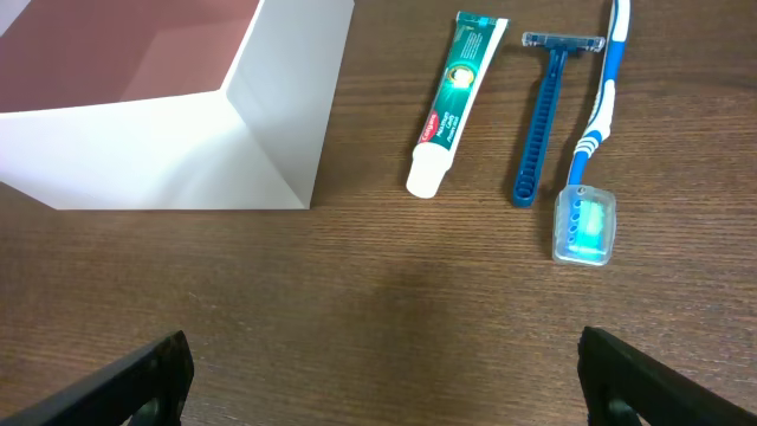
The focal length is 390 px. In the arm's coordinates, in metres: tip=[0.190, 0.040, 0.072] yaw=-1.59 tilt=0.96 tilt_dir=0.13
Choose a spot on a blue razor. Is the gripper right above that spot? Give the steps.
Blue razor: at (563, 45)
Going straight down, the gripper lands at: (415, 386)
Error right in the image ≈ 0.097 m
Error up in the image ≈ 0.180 m
Image right, in the arm's axes = (cos(yaw), sin(yaw)) = (cos(-1.59), sin(-1.59)) = (-0.019, -1.000)
Image up, in the arm's axes = (-sin(yaw), cos(yaw)) = (1.000, -0.019)
Move = error right × image right + error up × image up = 0.097 × (-0.019, -1.000) + 0.180 × (1.000, -0.019) = (0.178, -0.100) m
Goal = tip + move = (0.190, 0.040) + (0.178, -0.100) = (0.368, -0.060) m
Distance to move = √(0.178² + (-0.100)²) = 0.204 m
Lined up (within 0.02 m)? 0.204 ≥ 0.02, so no
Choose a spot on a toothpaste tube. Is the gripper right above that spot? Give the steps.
Toothpaste tube: at (479, 31)
Going straight down, the gripper lands at: (415, 386)
Error right in the image ≈ 0.052 m
Error up in the image ≈ 0.209 m
Image right, in the arm's axes = (cos(yaw), sin(yaw)) = (cos(-1.59), sin(-1.59)) = (-0.019, -1.000)
Image up, in the arm's axes = (-sin(yaw), cos(yaw)) = (1.000, -0.019)
Move = error right × image right + error up × image up = 0.052 × (-0.019, -1.000) + 0.209 × (1.000, -0.019) = (0.208, -0.056) m
Goal = tip + move = (0.190, 0.040) + (0.208, -0.056) = (0.398, -0.016) m
Distance to move = √(0.208² + (-0.056)²) = 0.215 m
Lined up (within 0.02 m)? 0.215 ≥ 0.02, so no
